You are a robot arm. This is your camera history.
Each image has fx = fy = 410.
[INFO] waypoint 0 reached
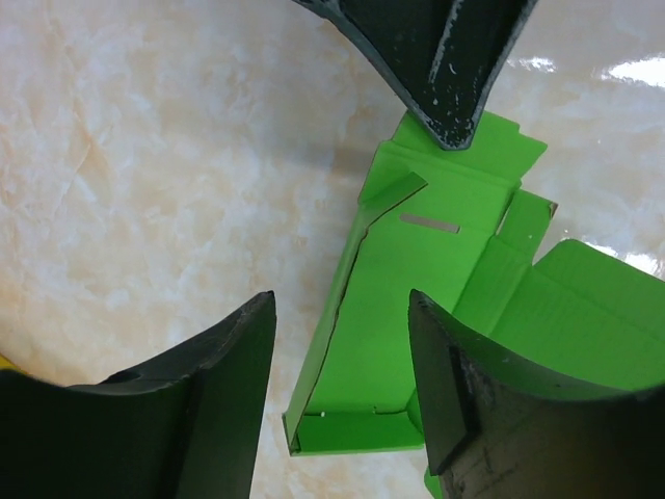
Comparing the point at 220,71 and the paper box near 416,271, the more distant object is the point at 220,71.
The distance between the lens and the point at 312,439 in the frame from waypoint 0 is 20.4 cm.
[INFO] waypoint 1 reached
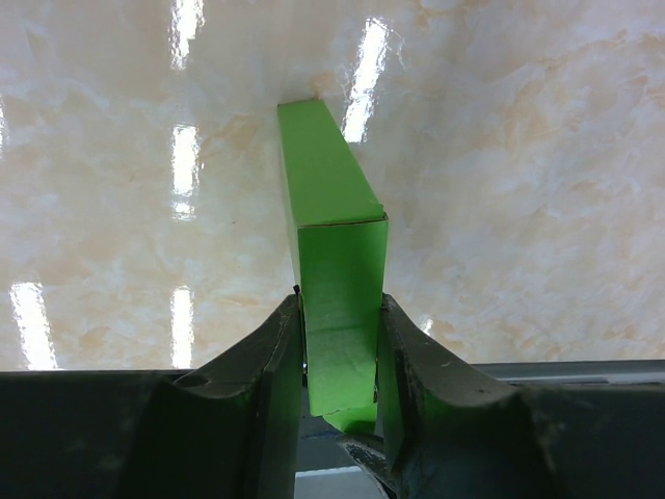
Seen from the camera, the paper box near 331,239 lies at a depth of 10.7 cm.
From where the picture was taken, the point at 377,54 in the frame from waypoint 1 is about 20.7 cm away.
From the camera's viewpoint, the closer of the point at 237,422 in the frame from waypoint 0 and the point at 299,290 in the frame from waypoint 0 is the point at 237,422 in the frame from waypoint 0.
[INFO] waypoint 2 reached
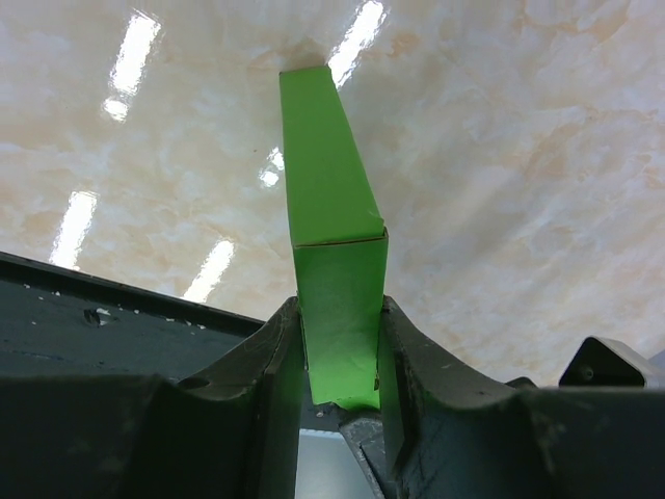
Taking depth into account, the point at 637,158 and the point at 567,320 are 18.6 cm apart.
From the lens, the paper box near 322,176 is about 12.3 cm away.
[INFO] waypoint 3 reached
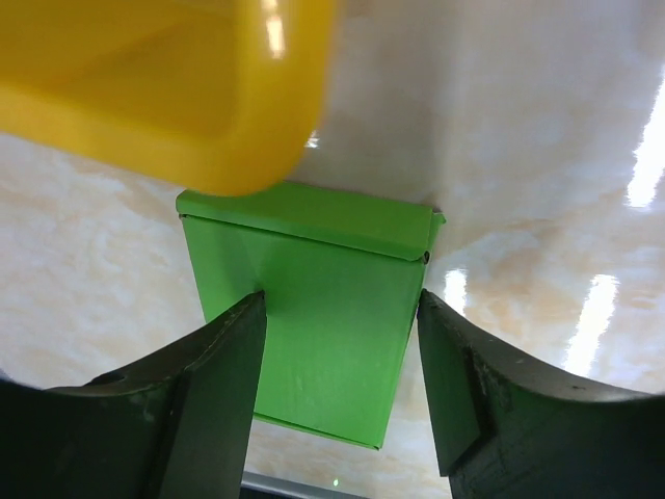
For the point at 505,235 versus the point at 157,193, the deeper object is the point at 157,193.
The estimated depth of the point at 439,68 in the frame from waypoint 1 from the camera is 21.7 cm.
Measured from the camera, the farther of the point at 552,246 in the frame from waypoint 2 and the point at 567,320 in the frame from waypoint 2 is the point at 567,320 in the frame from waypoint 2.
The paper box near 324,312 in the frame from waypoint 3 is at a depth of 14.6 cm.
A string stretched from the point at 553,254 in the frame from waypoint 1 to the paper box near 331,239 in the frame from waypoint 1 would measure 26.8 cm.
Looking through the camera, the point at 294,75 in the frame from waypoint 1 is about 20.4 cm away.
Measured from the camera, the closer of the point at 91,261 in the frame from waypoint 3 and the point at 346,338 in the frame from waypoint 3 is the point at 346,338 in the frame from waypoint 3.
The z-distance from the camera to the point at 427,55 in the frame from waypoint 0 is 13.5 cm.
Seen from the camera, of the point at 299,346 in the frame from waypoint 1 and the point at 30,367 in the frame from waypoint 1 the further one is the point at 30,367 in the frame from waypoint 1.
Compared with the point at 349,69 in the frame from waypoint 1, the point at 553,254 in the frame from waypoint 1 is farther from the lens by 10.7 cm.
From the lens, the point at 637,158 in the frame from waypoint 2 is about 27.6 cm away.
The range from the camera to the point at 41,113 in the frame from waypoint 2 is 18.5 cm.
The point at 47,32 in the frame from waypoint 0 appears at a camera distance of 29.5 cm.
